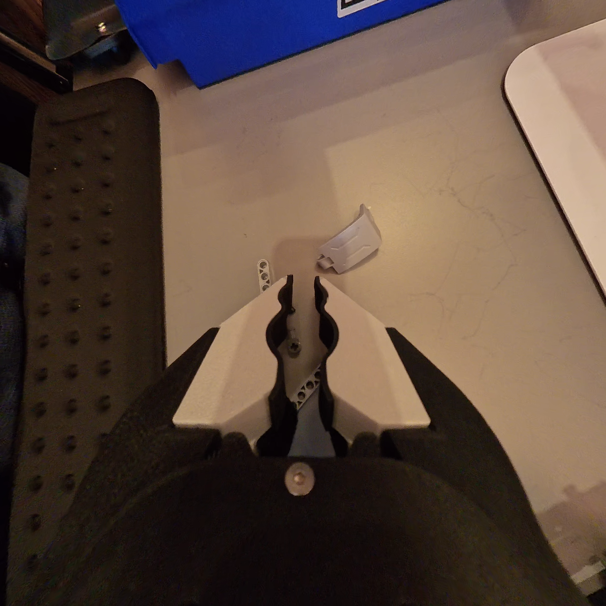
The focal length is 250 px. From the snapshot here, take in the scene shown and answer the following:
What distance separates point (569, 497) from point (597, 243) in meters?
0.139

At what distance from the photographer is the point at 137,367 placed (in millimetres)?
162

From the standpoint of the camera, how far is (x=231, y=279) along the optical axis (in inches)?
7.07

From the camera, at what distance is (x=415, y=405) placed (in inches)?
2.66

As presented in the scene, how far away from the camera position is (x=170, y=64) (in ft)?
0.705

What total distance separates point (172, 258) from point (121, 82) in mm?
142

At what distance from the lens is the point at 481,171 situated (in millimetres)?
165

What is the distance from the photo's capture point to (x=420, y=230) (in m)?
0.165

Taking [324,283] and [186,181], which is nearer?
[324,283]

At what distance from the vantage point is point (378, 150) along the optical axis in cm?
17.7

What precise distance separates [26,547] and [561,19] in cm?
47.5

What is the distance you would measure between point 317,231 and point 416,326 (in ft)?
0.295

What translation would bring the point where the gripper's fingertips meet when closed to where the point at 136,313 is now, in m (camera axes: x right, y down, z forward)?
(-0.110, 0.022, 0.015)

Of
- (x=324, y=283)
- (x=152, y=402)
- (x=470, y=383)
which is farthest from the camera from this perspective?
(x=470, y=383)

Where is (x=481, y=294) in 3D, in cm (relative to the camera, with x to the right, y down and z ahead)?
(10.8, -0.5, 15.4)

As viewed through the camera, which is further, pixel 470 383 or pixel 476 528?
pixel 470 383

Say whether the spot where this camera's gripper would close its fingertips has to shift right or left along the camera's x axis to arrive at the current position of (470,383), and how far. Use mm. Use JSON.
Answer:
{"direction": "right", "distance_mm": 97}

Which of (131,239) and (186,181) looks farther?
(186,181)

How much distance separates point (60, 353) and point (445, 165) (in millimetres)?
282

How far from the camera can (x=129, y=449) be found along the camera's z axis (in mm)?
57

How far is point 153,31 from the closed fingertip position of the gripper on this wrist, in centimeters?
18.2

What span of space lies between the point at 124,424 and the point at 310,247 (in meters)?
0.140

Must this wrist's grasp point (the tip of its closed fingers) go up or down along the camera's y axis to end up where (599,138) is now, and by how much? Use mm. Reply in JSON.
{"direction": "up", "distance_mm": 85}

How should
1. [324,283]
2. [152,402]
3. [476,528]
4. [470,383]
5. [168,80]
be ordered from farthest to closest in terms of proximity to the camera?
[168,80] > [470,383] > [324,283] > [152,402] > [476,528]

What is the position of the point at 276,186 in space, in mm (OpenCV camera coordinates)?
(-20, -85, 185)

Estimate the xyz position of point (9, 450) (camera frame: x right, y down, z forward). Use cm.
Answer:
(-18.9, 9.5, 16.3)

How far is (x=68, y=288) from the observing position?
172 millimetres
